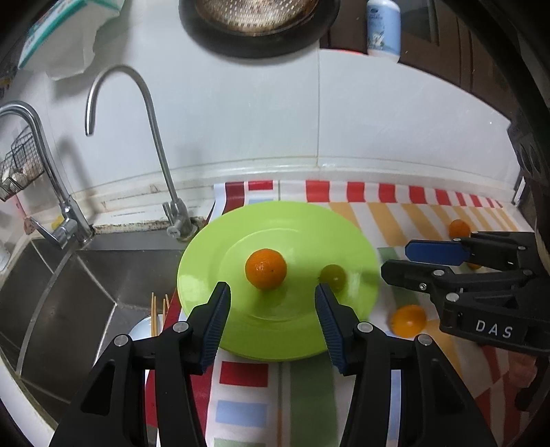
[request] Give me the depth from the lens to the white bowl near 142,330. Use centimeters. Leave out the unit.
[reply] 19.0
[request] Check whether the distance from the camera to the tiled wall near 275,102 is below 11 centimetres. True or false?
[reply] False.
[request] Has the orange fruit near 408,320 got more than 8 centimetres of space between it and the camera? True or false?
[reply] True.
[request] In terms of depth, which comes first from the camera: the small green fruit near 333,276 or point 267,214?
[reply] small green fruit near 333,276
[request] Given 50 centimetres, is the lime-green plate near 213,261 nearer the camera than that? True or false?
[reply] True.
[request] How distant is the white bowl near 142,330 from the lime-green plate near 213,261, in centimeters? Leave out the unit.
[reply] 12.3
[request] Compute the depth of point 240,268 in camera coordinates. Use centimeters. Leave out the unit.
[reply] 23.7
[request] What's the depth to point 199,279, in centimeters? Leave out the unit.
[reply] 21.5
